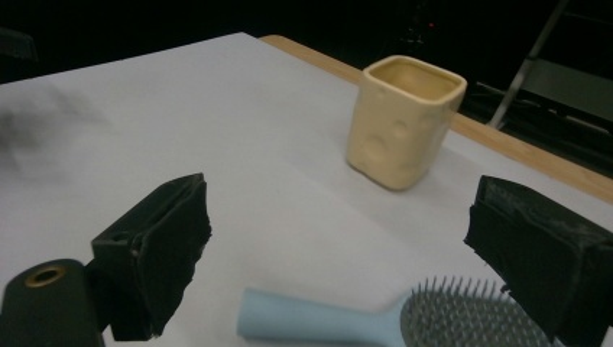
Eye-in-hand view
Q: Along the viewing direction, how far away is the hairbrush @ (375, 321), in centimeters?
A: approx. 21.5cm
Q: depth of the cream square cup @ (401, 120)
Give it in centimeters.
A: approx. 28.0cm
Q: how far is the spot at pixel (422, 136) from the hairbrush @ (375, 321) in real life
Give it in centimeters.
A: approx. 16.0cm
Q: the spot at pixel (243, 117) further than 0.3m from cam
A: yes
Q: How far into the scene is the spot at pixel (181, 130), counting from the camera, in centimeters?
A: approx. 38.5cm
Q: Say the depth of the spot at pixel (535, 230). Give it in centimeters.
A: approx. 6.8cm
